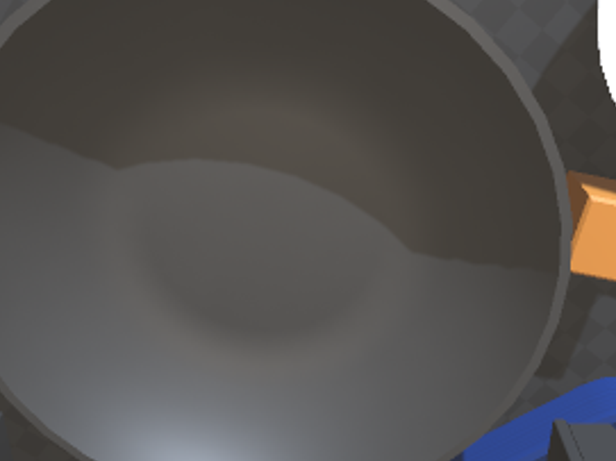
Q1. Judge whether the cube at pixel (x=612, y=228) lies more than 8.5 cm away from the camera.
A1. yes

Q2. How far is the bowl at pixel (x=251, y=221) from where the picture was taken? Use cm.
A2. ~23.8 cm

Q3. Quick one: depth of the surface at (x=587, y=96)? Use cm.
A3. ~22.1 cm

